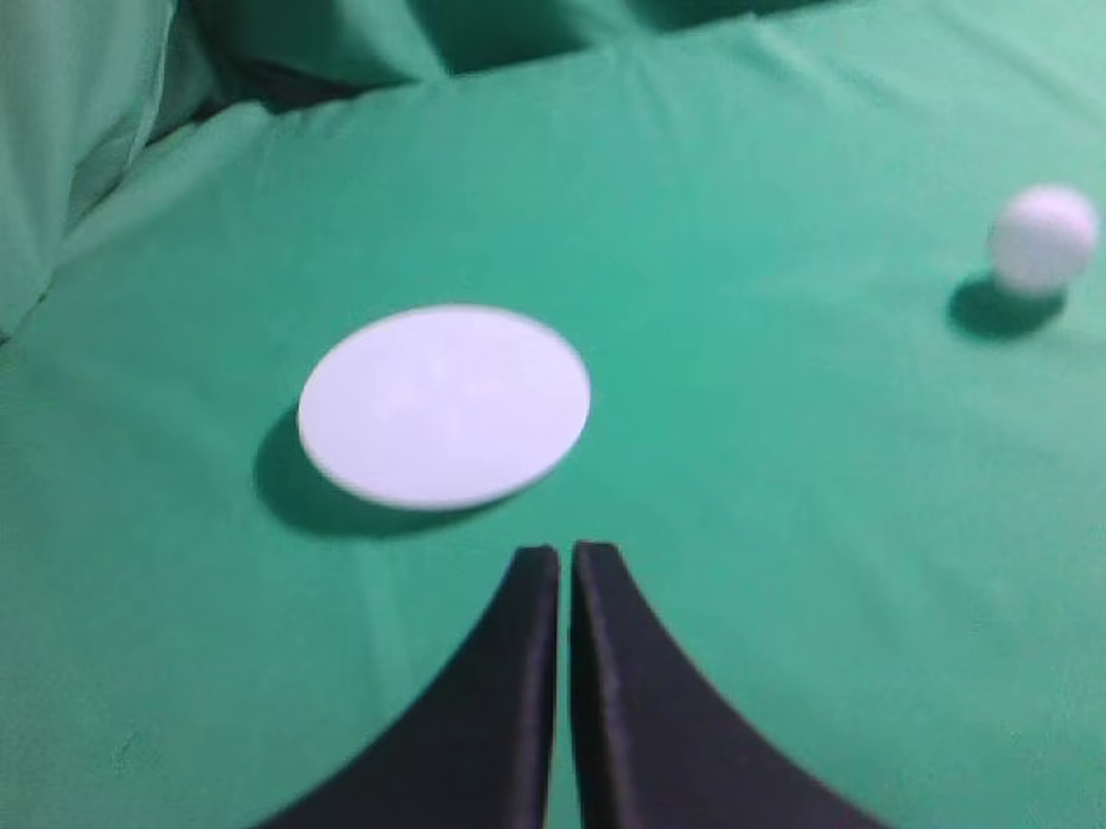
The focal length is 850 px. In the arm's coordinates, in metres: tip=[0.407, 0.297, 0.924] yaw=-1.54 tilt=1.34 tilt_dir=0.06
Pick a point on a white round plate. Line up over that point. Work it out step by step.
White round plate: pixel (443, 406)
Going straight down, the gripper lands: below the image
Gap right in the image: about -0.061 m
Gap up in the image: about 0.200 m
Image right, in the arm's axes = (cos(yaw), sin(yaw)) = (cos(-1.54), sin(-1.54)) = (0.031, -1.000)
Image up, in the arm's axes = (-sin(yaw), cos(yaw)) = (1.000, 0.031)
Move = gap right * image right + gap up * image up = -0.061 * (0.031, -1.000) + 0.200 * (1.000, 0.031) = (0.198, 0.067) m
New position = tip + move = (0.407, 0.297) + (0.198, 0.067) = (0.605, 0.364) m
Length of the move = sqrt(0.198^2 + 0.067^2) = 0.209 m
Lined up to begin with (within 0.02 m)? 0.209 >= 0.02, so no
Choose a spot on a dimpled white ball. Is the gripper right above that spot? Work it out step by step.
Dimpled white ball: pixel (1046, 232)
Going straight down, the gripper lands: below the image
Gap right in the image: about 0.182 m
Gap up in the image: about 0.232 m
Image right, in the arm's axes = (cos(yaw), sin(yaw)) = (cos(-1.54), sin(-1.54)) = (0.031, -1.000)
Image up, in the arm's axes = (-sin(yaw), cos(yaw)) = (1.000, 0.031)
Move = gap right * image right + gap up * image up = 0.182 * (0.031, -1.000) + 0.232 * (1.000, 0.031) = (0.238, -0.175) m
New position = tip + move = (0.407, 0.297) + (0.238, -0.175) = (0.645, 0.122) m
Length of the move = sqrt(0.238^2 + (-0.175)^2) = 0.295 m
Lined up (within 0.02 m)? 0.295 >= 0.02, so no
